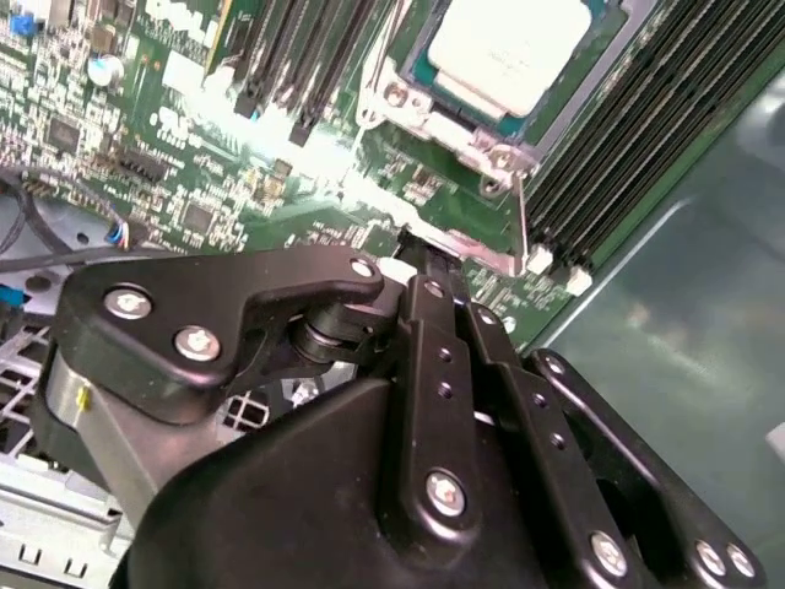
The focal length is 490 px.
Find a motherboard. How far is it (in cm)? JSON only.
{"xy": [513, 131], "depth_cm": 18.0}
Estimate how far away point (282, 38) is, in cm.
16.8
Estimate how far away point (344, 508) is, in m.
0.064
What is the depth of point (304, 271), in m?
0.105
